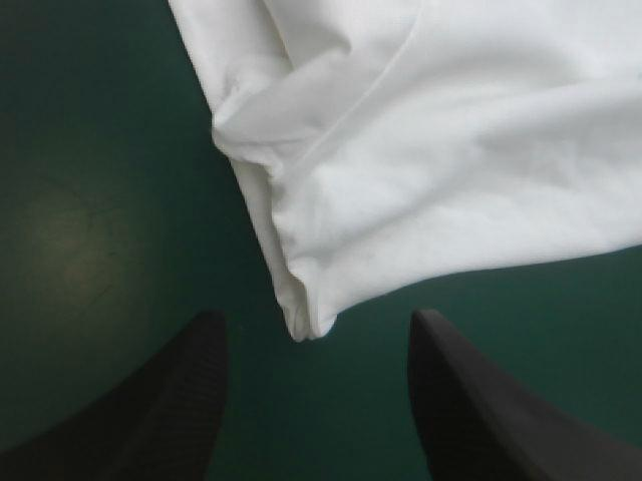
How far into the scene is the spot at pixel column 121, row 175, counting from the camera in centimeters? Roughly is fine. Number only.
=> 21
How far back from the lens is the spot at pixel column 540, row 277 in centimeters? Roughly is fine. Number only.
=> 23
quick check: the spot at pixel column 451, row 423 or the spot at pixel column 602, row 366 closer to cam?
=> spot at pixel column 451, row 423
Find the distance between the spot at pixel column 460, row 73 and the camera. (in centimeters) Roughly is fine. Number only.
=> 21
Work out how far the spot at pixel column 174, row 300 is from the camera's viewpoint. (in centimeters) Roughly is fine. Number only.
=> 22
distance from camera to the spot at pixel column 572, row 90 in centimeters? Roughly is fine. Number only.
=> 21
